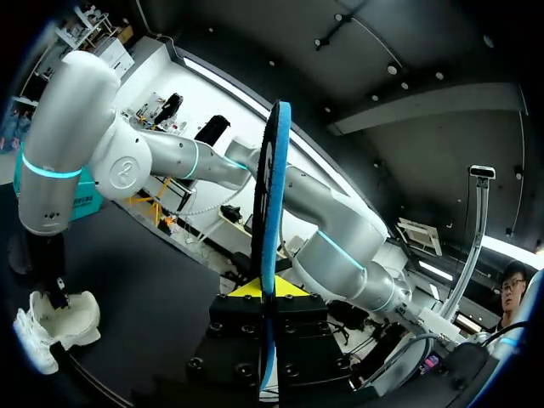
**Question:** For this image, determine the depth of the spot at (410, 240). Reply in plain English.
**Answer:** The spot at (410, 240) sits 10.4 ft from the camera.

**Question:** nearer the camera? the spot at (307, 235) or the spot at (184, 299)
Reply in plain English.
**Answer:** Of the spot at (307, 235) and the spot at (184, 299), the shallower in depth is the spot at (184, 299).

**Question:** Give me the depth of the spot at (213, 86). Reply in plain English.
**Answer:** Relative to the camera, the spot at (213, 86) sits at a depth of 9.1 ft.

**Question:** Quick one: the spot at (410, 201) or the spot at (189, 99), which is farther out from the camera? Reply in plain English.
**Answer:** Of the pair the spot at (189, 99) and the spot at (410, 201), the one farther out is the spot at (410, 201).

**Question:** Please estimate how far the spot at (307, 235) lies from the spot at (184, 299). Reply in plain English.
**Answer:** The spot at (307, 235) and the spot at (184, 299) are 10.7 ft apart.

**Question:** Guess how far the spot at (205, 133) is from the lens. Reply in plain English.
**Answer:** The camera is separated from the spot at (205, 133) by 6.5 ft.

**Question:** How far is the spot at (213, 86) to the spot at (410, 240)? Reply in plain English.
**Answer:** The spot at (410, 240) lies at a distance from the spot at (213, 86) of about 17.5 ft.

